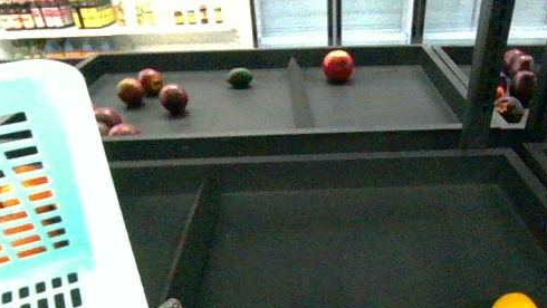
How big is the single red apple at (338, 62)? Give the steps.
Actual span: about 9.9 cm
Edges: (338, 50), (338, 83)
Span in pixels = 83 - 50 = 33 px
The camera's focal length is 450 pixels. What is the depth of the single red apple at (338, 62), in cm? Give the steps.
Distance = focal length * actual span / span in pixels = 450 * 9.9 / 33 = 135.0 cm
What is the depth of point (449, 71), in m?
1.265
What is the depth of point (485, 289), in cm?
66.6
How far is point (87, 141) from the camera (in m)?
0.279
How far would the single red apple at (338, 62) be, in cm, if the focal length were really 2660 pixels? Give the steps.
Distance = focal length * actual span / span in pixels = 2660 * 9.9 / 33 = 798.0 cm
